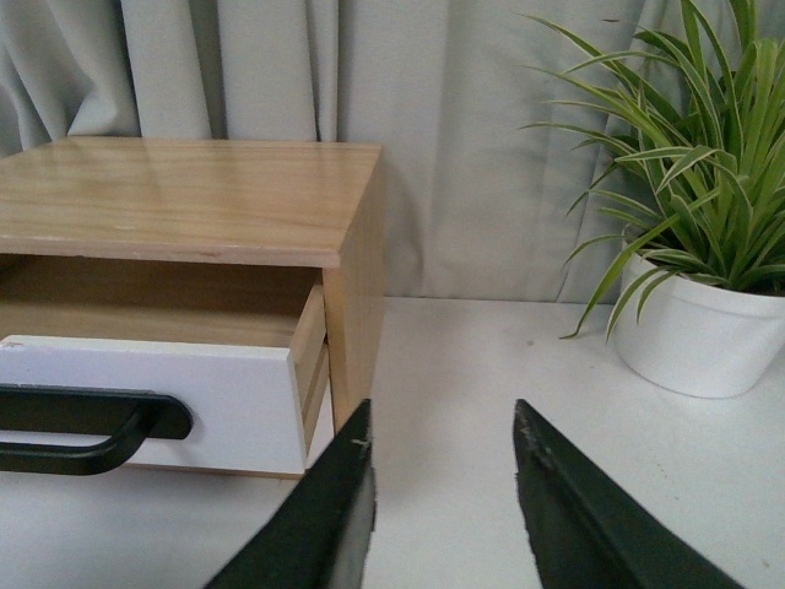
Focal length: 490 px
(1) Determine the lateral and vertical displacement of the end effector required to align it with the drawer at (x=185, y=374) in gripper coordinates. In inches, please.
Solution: Left by 4.1 inches, down by 2.9 inches.
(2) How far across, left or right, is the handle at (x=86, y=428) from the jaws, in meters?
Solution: Left by 0.162 meters.
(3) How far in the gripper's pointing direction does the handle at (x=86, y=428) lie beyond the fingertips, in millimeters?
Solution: 102 millimeters.
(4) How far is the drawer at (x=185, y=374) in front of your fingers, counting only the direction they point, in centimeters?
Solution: 10.3 centimeters.
